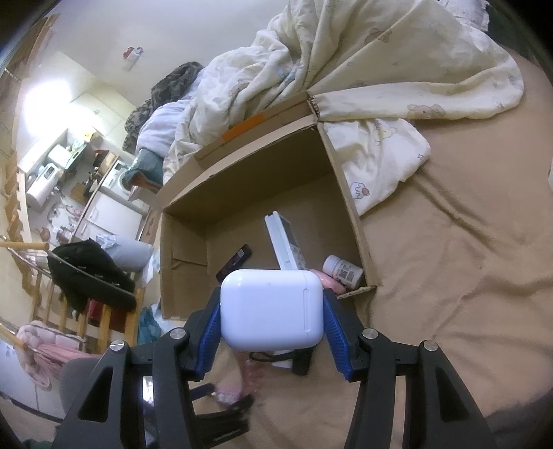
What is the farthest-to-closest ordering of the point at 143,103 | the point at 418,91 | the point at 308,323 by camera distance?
the point at 143,103 → the point at 418,91 → the point at 308,323

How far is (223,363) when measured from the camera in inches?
11.41

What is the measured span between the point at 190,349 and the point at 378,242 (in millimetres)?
242

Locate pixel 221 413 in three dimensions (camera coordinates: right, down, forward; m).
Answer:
(-0.066, 0.212, 0.187)

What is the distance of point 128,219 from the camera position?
2.353m

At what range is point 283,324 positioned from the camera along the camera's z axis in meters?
0.095

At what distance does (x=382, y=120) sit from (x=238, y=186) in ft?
0.836

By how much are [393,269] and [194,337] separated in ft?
0.736

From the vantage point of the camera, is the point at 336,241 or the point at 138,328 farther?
the point at 138,328

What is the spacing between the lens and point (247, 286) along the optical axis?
9.9cm

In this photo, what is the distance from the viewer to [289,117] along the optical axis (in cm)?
35.9

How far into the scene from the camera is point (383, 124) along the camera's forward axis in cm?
26.6

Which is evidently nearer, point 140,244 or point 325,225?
point 325,225

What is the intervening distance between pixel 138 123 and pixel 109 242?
1.263 metres

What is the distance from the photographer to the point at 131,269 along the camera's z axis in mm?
1766

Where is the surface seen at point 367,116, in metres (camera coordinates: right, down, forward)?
(0.152, -0.204, 0.285)

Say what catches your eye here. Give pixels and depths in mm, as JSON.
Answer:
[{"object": "cream duvet", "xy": [345, 69], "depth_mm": 287}, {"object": "long white carton", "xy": [284, 241], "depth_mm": 263}, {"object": "open cardboard box", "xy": [345, 194], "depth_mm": 180}, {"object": "small white bottle", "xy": [341, 271], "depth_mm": 234}, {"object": "black stick", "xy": [235, 262], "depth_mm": 338}]

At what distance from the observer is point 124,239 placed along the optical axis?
1.696 metres
